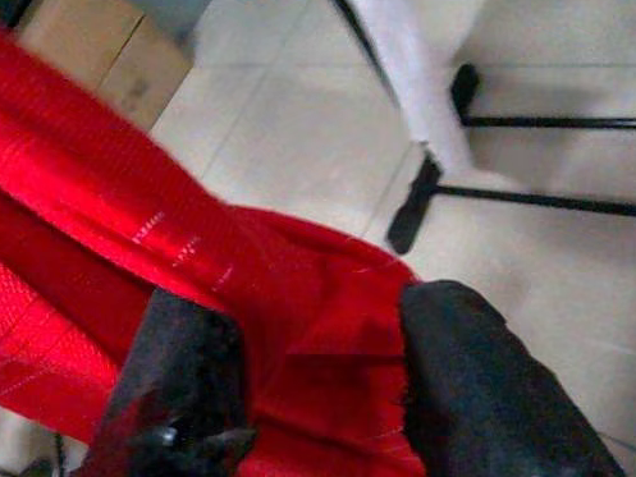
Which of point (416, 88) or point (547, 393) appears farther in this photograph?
point (416, 88)

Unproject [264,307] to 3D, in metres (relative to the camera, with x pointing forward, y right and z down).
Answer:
(0.070, -0.007, 0.009)

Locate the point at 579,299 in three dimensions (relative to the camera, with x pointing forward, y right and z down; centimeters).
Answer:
(67.8, 33.3, 7.9)

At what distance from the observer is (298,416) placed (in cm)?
10.0

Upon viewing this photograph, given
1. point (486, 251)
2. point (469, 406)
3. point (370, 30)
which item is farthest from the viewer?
point (486, 251)

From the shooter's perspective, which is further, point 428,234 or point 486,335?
point 428,234

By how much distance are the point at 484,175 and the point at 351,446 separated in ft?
2.54

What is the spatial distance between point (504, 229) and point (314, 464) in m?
0.72

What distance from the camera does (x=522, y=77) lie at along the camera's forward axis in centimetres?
89.2

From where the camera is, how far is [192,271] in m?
0.07

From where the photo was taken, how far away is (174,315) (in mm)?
62

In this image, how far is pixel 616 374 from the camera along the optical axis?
627 mm

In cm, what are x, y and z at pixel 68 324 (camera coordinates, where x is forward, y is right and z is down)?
(8.0, -4.0, 1.4)

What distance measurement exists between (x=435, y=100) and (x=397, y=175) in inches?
11.16

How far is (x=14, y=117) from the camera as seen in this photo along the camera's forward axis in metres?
0.07

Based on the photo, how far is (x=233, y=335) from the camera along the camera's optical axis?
0.06 metres

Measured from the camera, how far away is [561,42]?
0.88m

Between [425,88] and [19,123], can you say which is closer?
[19,123]

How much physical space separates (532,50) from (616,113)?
19.0cm

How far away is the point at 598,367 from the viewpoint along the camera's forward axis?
63.9 centimetres

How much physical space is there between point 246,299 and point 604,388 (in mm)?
681

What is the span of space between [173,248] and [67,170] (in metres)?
0.02

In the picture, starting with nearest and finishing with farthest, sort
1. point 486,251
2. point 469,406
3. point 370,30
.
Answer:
point 469,406 → point 370,30 → point 486,251
